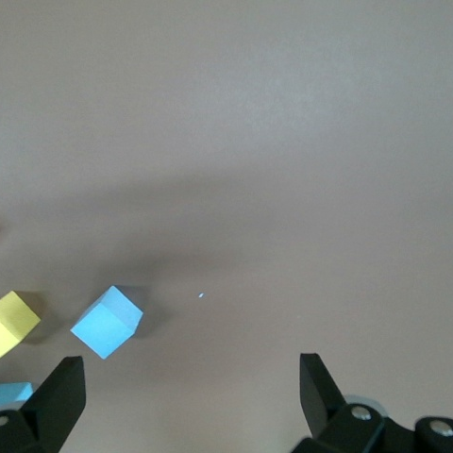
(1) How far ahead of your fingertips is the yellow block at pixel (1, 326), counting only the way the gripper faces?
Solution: 0.306 m
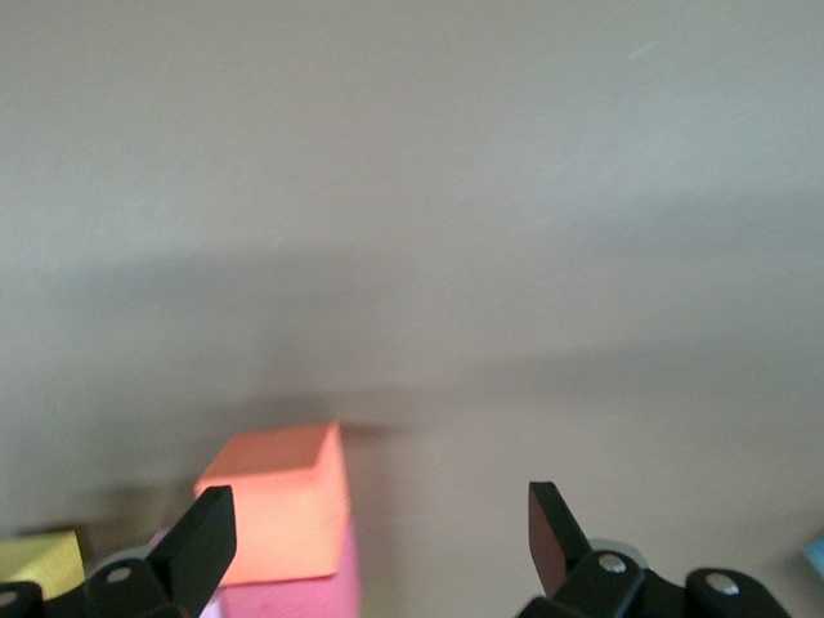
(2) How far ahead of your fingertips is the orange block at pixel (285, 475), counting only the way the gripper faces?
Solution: 0.076 m
